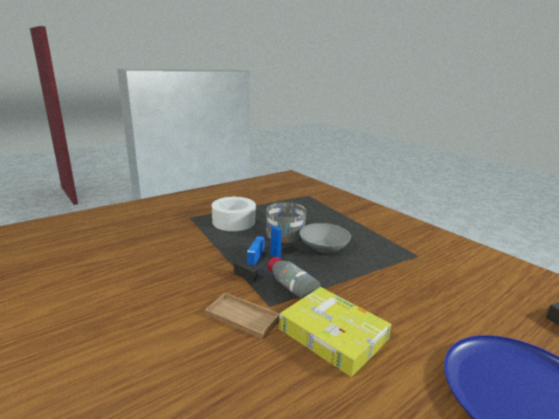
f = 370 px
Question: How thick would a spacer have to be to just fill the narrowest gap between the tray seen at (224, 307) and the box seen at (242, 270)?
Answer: 6.3 centimetres

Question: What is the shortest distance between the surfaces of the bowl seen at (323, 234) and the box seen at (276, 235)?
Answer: 5.6 centimetres

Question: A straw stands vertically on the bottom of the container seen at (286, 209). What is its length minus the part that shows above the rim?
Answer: 5.6 centimetres

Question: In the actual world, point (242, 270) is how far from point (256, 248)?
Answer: 7.0 centimetres

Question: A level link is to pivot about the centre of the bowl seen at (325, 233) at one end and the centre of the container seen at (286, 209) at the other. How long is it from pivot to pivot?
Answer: 10.8 centimetres

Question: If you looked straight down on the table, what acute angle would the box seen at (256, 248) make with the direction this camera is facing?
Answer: 13°

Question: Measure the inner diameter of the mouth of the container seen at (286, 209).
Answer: 9.2 centimetres

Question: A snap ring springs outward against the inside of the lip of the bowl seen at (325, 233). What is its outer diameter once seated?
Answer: 11.2 centimetres

